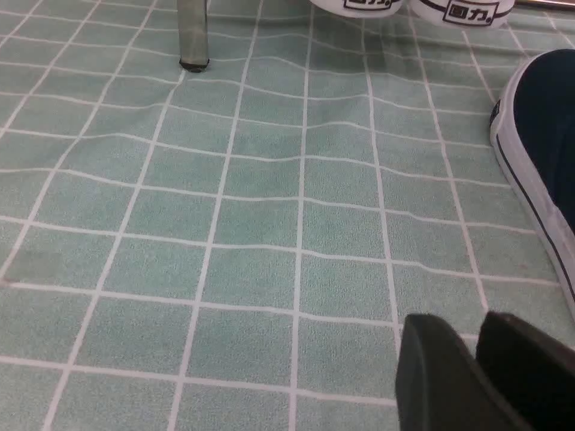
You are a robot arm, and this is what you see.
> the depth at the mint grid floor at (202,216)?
about 298 millimeters
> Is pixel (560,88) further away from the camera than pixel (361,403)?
yes
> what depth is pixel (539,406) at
about 95 millimeters
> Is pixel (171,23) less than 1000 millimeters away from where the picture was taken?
yes
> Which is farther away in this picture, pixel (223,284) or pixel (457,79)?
pixel (457,79)
